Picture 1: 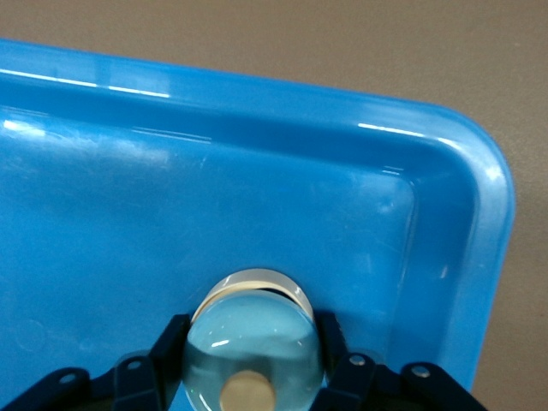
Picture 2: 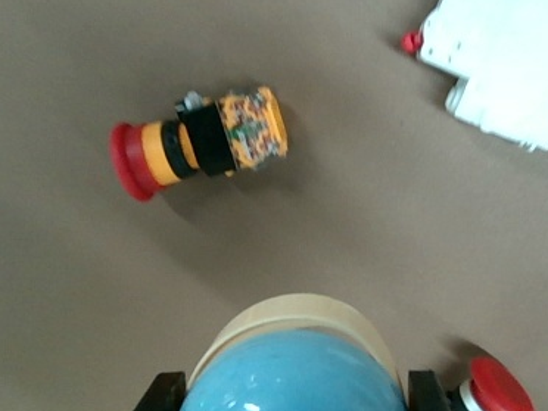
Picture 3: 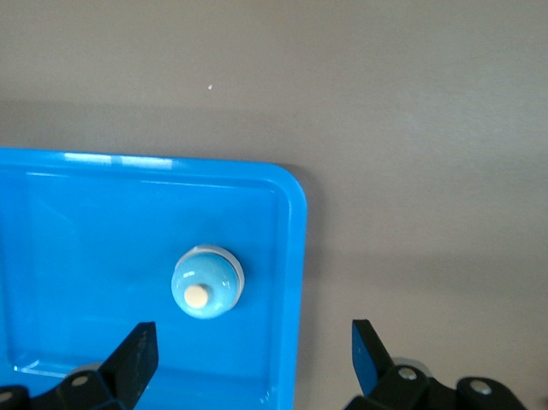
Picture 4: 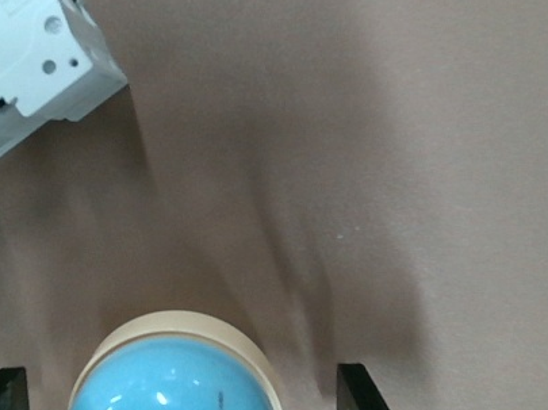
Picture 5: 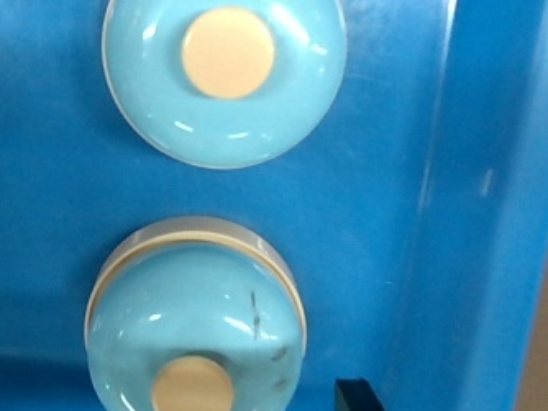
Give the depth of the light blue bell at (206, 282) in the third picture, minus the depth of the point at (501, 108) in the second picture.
5.0 cm
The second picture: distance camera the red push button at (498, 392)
25.8 cm
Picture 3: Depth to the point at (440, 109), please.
26.9 cm
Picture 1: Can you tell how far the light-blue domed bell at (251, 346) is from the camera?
12.1 cm
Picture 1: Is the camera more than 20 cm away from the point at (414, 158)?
No
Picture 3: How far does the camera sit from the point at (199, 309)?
27.9 cm
